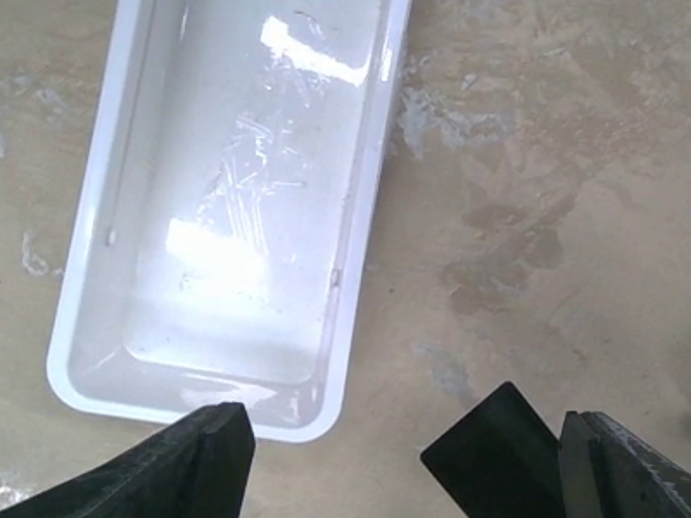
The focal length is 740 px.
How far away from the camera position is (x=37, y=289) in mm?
320

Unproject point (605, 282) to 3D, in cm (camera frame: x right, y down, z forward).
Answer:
(12.0, 1.1, 32.9)

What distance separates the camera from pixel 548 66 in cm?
33.1

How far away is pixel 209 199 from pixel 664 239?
0.20 meters

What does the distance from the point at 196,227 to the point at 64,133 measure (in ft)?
0.21

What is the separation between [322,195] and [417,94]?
2.44 inches

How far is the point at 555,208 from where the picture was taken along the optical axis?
32.9 centimetres

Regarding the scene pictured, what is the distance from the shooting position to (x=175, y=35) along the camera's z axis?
319 millimetres

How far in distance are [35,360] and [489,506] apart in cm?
20.3

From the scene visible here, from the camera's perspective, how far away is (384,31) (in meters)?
0.29

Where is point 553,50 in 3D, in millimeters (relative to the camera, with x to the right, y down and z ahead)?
(95, -94, 332)

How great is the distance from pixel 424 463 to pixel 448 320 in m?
0.07

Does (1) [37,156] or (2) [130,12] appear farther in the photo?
(1) [37,156]

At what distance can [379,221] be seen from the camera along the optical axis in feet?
1.07

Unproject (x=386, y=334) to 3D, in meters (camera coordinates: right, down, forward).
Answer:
(0.019, 0.033, 0.324)

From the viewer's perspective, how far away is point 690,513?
0.08 m

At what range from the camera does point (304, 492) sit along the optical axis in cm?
32.1

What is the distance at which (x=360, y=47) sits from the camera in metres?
0.32

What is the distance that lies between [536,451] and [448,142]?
0.474 feet

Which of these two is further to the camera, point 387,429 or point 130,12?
point 387,429
